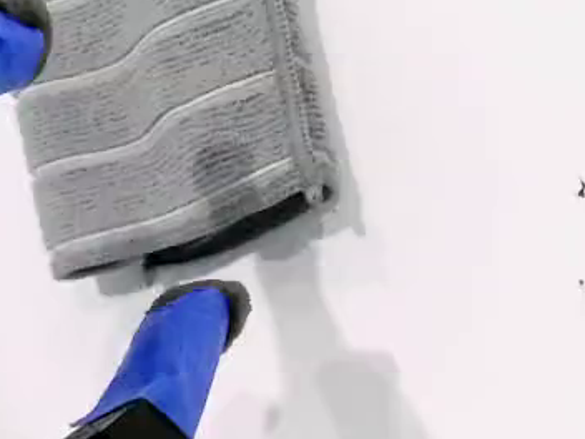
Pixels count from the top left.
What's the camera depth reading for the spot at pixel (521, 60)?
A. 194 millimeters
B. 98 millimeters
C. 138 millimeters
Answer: A. 194 millimeters
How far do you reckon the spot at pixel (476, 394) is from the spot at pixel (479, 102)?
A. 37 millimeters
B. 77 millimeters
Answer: B. 77 millimeters
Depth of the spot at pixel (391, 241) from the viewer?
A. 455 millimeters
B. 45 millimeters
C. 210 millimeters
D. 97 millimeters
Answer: C. 210 millimeters
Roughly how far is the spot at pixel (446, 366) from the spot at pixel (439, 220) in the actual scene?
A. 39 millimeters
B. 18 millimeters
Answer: A. 39 millimeters
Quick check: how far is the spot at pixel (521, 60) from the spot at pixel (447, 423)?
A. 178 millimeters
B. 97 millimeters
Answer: B. 97 millimeters
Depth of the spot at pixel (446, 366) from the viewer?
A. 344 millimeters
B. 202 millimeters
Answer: B. 202 millimeters
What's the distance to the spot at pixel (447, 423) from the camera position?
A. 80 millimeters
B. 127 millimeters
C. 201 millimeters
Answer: C. 201 millimeters
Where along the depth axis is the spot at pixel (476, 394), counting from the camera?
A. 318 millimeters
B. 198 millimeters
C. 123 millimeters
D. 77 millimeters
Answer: B. 198 millimeters
